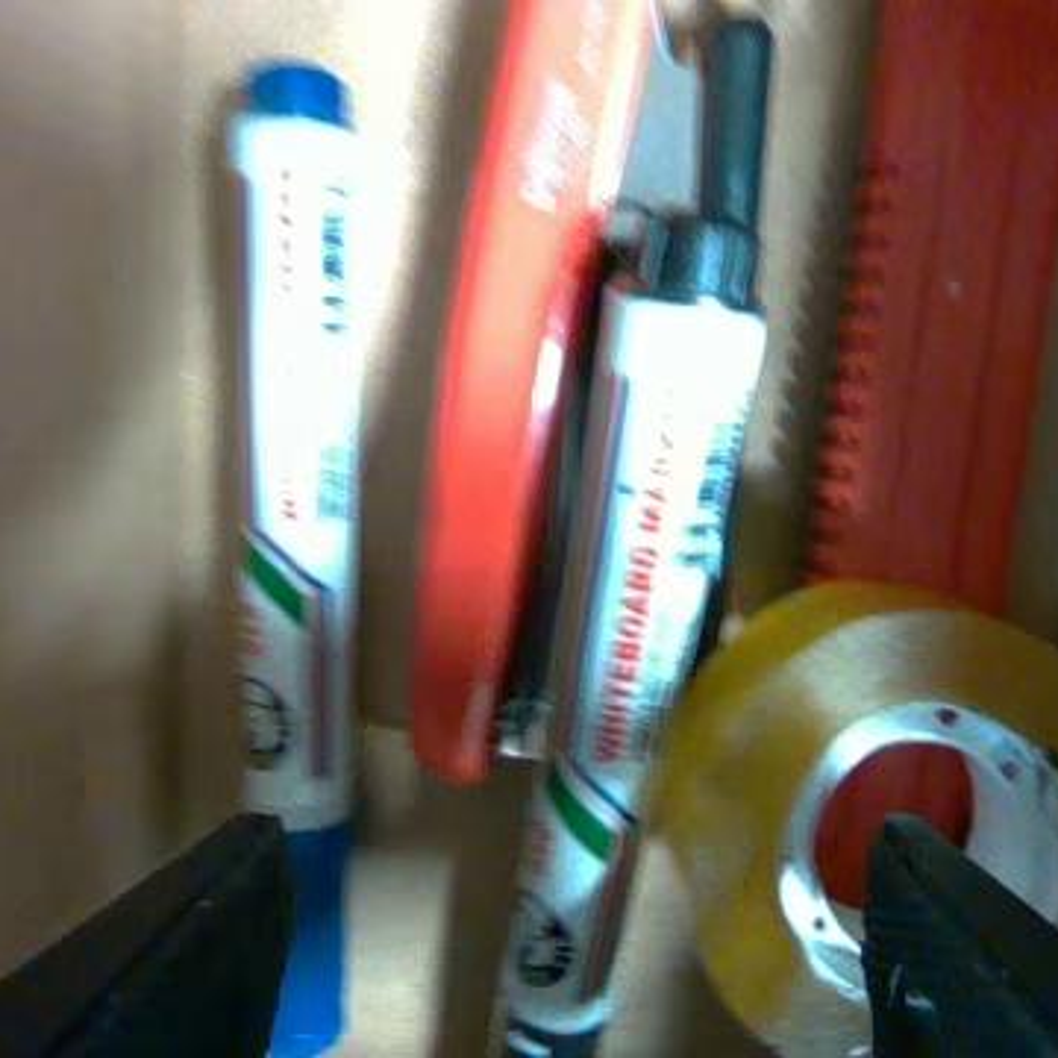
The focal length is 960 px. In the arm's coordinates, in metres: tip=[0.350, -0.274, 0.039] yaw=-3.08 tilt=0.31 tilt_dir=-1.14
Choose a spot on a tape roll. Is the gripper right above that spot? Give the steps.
Tape roll: at (865, 671)
Going straight down, the gripper lands at: (573, 791)
Offset right in the picture ≈ 0.031 m
Offset up in the picture ≈ 0.017 m
Picture right, in the arm's axes = (cos(yaw), sin(yaw)) = (cos(-3.08), sin(-3.08)) = (-0.998, -0.062)
Picture up, in the arm's axes = (-sin(yaw), cos(yaw)) = (0.062, -0.998)
Move = offset right × picture right + offset up × picture up = 0.031 × (-0.998, -0.062) + 0.017 × (0.062, -0.998) = (-0.030, -0.019) m
New position = tip + move = (0.350, -0.274) + (-0.030, -0.019) = (0.320, -0.293) m
Distance to move = √((-0.030)² + (-0.019)²) = 0.036 m
Lined up (within 0.02 m)? 0.036 ≥ 0.02, so no
